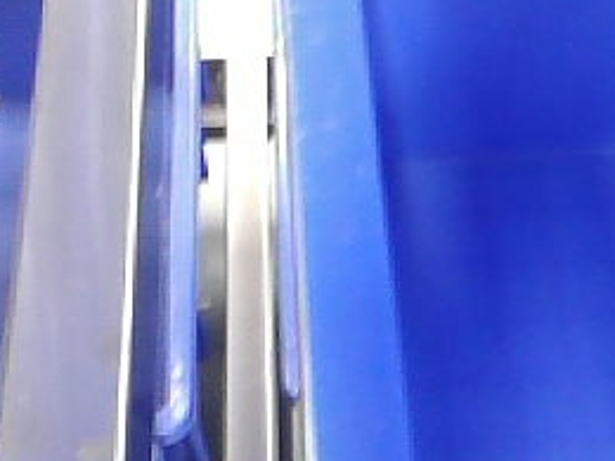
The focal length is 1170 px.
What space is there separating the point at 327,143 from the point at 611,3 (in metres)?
0.17

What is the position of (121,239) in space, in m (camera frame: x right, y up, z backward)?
(-0.061, -0.003, -0.388)

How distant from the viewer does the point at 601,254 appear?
40.1cm

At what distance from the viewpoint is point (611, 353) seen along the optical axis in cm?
37.8

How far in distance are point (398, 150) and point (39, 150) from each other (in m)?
0.13

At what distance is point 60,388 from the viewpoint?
0.35m

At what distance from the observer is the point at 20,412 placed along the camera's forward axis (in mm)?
343

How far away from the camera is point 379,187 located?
0.23 meters

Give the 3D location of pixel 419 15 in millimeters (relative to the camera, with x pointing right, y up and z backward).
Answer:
(36, 68, -364)

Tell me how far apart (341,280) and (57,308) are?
0.18 meters

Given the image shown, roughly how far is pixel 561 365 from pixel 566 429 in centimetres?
2.3

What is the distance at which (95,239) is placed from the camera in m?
0.39

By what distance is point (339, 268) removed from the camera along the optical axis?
211 millimetres

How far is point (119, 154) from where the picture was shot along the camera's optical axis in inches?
16.27

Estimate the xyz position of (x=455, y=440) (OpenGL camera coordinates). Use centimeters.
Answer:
(4.7, -6.6, -36.1)

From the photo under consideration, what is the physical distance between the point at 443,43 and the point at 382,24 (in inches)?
0.94

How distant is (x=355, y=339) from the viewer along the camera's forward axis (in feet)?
0.66
